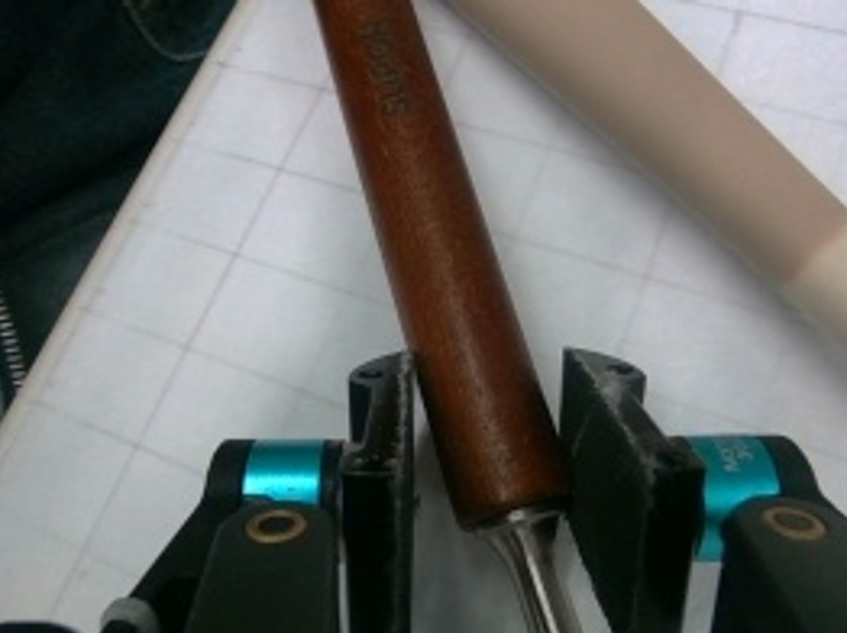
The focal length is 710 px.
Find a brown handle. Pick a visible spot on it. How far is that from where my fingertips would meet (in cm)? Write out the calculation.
Where the fingertips would meet: at (473, 426), depth ≈ 11.2 cm
Brown handle: at (476, 379), depth ≈ 8.7 cm
Forward = object depth - fingertip depth = 8.7 - 11.2 = -2.5 cm
Right of the fingertips ≈ -0.2 cm
Down from the fingertips ≈ -0.7 cm
Distance = √(forward² + right² + down²) = √((-2.5)² + (-0.2)² + (-0.7)²) = 2.6 cm
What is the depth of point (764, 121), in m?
0.126
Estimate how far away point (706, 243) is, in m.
0.120
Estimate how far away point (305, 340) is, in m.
0.125
